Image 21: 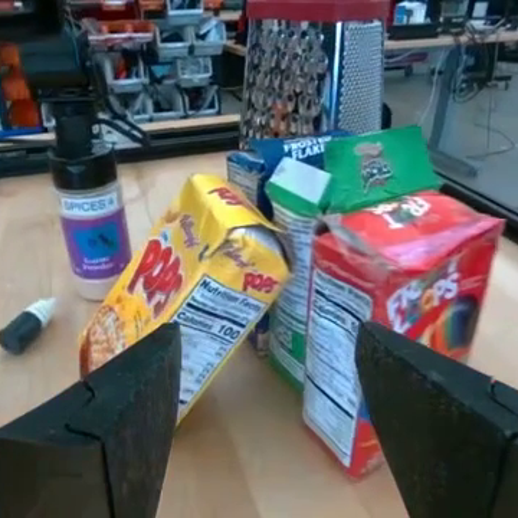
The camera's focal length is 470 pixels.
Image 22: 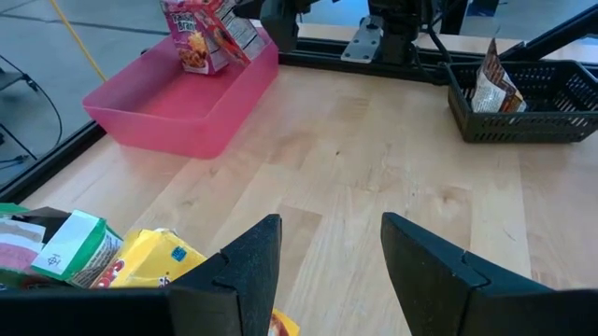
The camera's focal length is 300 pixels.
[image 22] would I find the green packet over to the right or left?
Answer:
left
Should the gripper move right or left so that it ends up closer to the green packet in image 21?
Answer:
right
